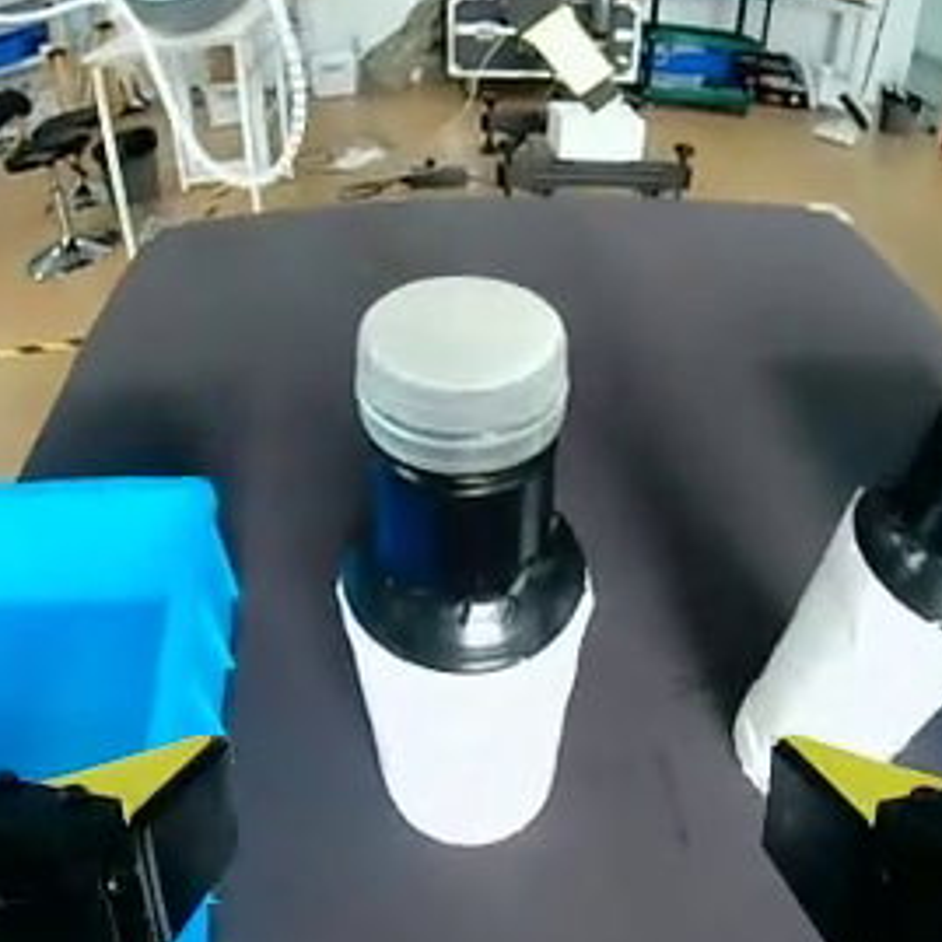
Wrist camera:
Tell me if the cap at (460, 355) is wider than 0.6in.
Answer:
yes
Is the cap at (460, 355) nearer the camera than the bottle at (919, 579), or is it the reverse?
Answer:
the cap
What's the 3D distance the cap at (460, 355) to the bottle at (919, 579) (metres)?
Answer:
approx. 0.136m
